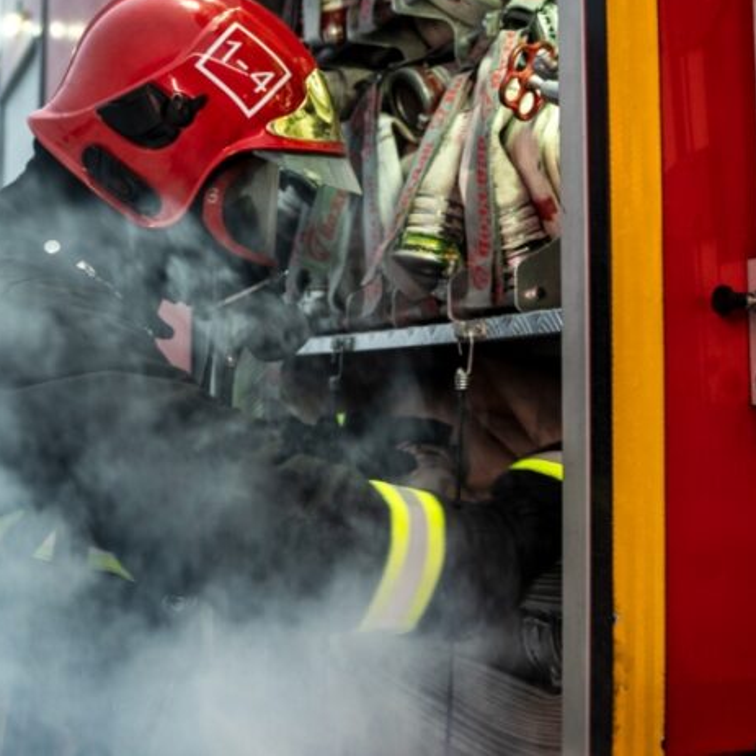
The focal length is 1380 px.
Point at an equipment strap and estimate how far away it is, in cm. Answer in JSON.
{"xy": [484, 178], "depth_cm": 152.9}
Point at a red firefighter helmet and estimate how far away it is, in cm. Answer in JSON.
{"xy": [188, 103], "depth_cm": 142.3}
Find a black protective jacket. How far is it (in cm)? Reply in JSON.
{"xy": [137, 459], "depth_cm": 115.1}
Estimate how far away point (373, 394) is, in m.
1.887
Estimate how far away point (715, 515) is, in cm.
104.0
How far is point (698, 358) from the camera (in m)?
1.040
